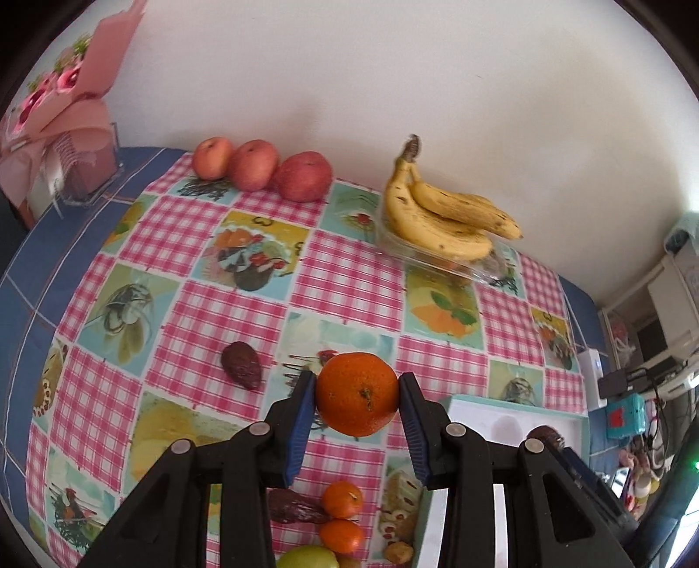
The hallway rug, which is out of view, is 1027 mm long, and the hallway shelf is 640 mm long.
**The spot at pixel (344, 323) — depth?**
274 mm

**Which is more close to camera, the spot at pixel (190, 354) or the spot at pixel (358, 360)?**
the spot at pixel (358, 360)

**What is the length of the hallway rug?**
The hallway rug is 1027 mm long.

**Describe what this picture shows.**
A black gripper holds up an orange fruit over a table with a patchwork-patterned cloth, with bananas and other fruit set around it.

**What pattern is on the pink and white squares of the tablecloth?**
The pink and white squares have a gingham check pattern.

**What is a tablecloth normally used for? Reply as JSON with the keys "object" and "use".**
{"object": "tablecloth", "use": "covering and protecting a table"}

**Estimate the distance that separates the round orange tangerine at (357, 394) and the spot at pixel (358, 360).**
15 mm

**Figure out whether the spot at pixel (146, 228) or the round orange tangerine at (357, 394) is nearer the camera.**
the round orange tangerine at (357, 394)

